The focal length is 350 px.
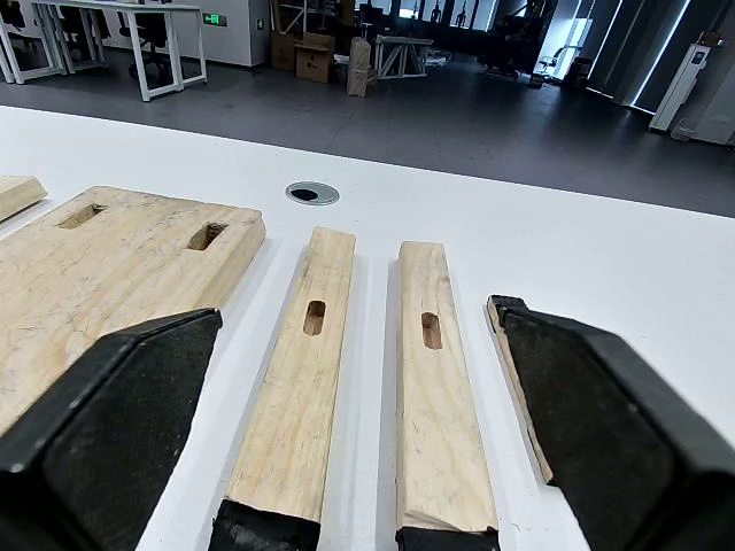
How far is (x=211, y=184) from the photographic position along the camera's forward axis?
0.363 meters

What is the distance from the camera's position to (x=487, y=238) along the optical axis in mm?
352

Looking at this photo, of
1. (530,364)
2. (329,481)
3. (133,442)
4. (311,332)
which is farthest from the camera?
(311,332)

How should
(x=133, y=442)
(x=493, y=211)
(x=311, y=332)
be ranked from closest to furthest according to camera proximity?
(x=133, y=442) < (x=311, y=332) < (x=493, y=211)

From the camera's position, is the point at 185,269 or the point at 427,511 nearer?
the point at 427,511

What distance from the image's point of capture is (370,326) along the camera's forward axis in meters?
0.236

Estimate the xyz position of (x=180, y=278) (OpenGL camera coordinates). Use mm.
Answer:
(-109, 11, -208)

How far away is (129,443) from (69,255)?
20.7 cm

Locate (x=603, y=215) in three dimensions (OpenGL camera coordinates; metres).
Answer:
(0.296, 0.102, -0.432)

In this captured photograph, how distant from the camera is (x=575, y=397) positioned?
0.067m

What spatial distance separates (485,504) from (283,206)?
30.2 cm

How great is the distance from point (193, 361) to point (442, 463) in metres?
0.110

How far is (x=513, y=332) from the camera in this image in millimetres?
92

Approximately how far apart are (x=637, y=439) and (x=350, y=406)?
14.8 centimetres

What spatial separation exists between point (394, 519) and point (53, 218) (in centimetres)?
28.4

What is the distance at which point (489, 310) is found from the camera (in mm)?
261

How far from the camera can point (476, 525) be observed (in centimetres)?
12.9

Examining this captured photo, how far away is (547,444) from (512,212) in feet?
1.243

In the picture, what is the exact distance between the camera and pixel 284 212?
33.8 cm

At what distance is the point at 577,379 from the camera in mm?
67

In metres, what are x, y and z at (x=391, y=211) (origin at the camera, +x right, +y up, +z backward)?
(0.028, 0.091, -0.370)

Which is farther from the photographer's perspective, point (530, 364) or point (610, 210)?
point (610, 210)

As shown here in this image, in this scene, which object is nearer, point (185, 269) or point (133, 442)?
point (133, 442)
